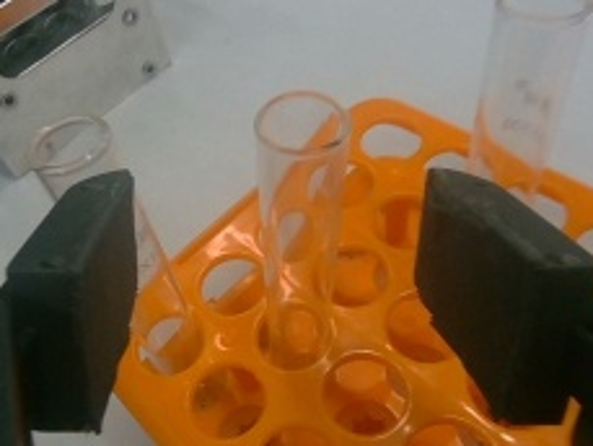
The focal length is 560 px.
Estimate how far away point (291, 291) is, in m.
0.113
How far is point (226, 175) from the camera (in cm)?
24.3
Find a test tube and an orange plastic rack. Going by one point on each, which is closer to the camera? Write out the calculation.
Test tube: pixel (301, 125), depth ≈ 9.2 cm
Orange plastic rack: pixel (350, 444), depth ≈ 12.0 cm
Comparison: 9.2 < 12.0
Closer to the camera: test tube
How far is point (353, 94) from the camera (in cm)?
25.9
